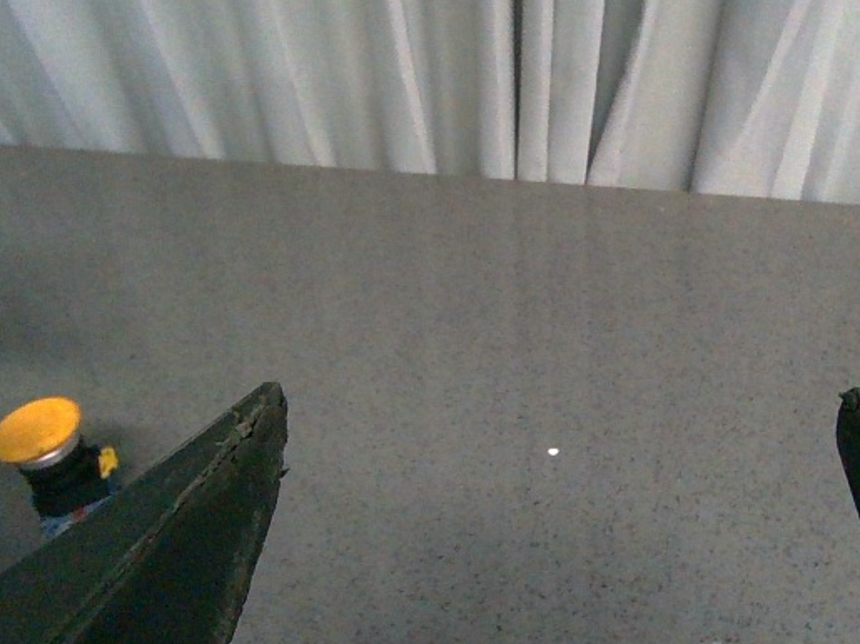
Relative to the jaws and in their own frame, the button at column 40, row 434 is twenty-three centimetres left, sixteen centimetres down and fifteen centimetres forward.
